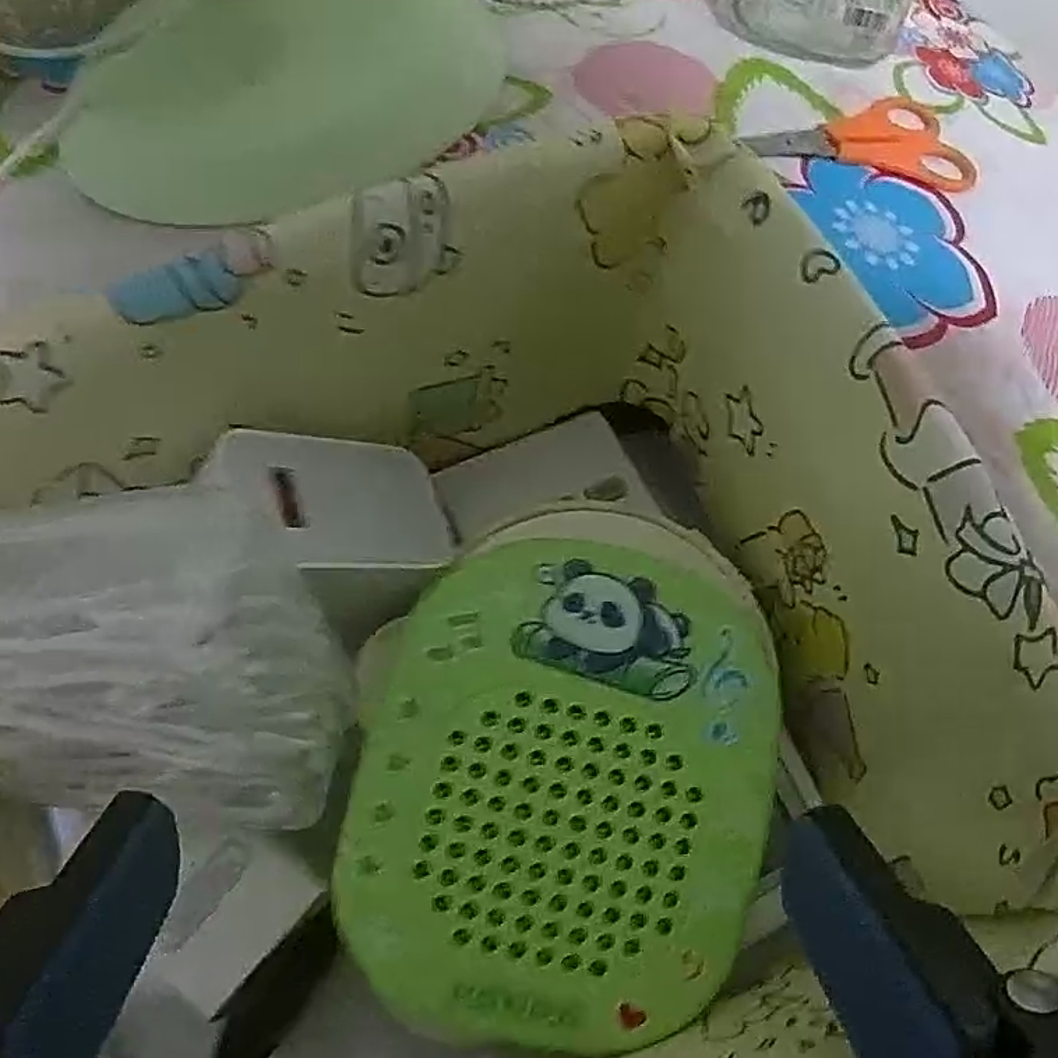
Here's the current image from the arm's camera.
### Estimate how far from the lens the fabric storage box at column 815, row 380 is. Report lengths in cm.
13.4cm

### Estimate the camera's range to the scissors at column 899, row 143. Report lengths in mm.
273mm

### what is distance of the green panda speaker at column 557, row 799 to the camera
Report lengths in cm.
14.2cm

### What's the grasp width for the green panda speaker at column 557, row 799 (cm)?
7.4cm

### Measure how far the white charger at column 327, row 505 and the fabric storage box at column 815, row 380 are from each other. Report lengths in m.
0.087m

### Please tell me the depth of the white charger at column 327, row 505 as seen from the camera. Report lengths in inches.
5.9in

